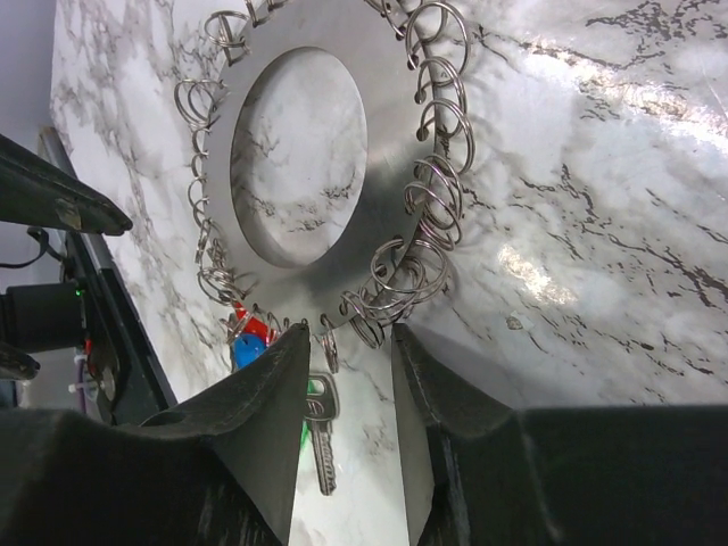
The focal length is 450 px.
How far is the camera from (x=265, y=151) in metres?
0.204

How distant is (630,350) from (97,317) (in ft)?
1.406

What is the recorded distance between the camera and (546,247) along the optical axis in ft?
0.380

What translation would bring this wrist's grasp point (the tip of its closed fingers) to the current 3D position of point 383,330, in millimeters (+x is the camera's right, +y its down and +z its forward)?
(12, 0, 10)

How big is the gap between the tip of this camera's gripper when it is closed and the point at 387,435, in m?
0.042

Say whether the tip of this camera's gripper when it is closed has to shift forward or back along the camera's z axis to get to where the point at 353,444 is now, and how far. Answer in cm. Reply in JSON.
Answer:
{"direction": "forward", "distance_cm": 2.6}

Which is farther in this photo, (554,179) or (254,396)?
(554,179)

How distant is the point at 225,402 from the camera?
8.5cm

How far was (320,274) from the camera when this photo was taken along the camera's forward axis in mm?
175

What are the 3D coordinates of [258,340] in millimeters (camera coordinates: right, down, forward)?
(-50, 30, 207)

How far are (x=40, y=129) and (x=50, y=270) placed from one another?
7.17 inches

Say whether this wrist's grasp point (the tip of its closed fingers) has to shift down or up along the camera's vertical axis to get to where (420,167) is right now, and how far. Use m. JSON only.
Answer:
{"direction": "up", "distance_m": 0.053}

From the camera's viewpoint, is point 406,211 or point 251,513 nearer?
point 251,513

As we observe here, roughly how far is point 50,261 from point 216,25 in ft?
1.494

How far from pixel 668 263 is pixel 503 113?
5.6 cm

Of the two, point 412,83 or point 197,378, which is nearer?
point 412,83

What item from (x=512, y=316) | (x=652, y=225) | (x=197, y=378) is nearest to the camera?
(x=652, y=225)

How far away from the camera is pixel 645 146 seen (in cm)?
9.8

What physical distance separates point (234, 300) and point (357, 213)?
96 millimetres

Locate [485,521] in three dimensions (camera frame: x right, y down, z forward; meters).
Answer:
(0.013, 0.027, 0.048)

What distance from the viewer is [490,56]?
12.3 centimetres

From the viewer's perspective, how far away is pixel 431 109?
5.31 inches

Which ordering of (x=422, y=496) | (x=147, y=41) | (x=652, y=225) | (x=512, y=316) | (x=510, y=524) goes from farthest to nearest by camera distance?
(x=147, y=41)
(x=512, y=316)
(x=652, y=225)
(x=422, y=496)
(x=510, y=524)

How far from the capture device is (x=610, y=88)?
4.03 inches

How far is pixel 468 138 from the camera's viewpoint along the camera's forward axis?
0.424 ft

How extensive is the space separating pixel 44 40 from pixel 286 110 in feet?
1.625

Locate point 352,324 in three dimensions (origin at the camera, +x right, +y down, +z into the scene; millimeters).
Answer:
(-6, 19, 170)
